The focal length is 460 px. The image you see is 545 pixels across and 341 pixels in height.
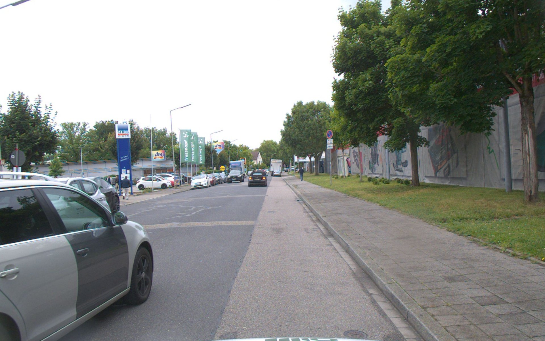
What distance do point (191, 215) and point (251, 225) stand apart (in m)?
4.21

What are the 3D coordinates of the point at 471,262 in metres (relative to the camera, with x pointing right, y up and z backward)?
(2.69, -1.25, -6.34)

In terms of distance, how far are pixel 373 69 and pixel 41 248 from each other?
1819 centimetres

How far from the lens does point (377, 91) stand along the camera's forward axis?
20214mm

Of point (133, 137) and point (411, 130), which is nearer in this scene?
point (411, 130)

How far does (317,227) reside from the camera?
478 inches

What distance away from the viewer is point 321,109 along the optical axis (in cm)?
6455

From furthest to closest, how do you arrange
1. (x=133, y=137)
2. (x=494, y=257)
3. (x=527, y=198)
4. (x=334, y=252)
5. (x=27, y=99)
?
1. (x=133, y=137)
2. (x=27, y=99)
3. (x=527, y=198)
4. (x=334, y=252)
5. (x=494, y=257)

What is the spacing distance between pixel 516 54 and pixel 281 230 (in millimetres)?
7587

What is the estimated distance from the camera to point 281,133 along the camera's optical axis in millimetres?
66164

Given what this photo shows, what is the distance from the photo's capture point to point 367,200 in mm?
17647

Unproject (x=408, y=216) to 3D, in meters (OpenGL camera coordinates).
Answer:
(3.39, -1.20, -11.79)

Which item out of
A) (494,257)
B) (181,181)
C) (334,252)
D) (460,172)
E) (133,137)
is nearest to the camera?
(494,257)

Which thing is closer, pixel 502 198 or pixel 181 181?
pixel 502 198

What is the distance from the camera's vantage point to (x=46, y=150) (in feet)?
89.6

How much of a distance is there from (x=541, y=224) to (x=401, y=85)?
221 inches

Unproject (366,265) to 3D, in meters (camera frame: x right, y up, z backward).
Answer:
(1.37, -1.43, -7.03)

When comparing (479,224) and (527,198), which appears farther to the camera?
(527,198)

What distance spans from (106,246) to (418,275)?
389 centimetres

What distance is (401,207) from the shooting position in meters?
13.5

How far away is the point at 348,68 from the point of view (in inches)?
843

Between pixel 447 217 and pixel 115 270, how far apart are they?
8.08 m

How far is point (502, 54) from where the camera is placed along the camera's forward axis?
12978mm
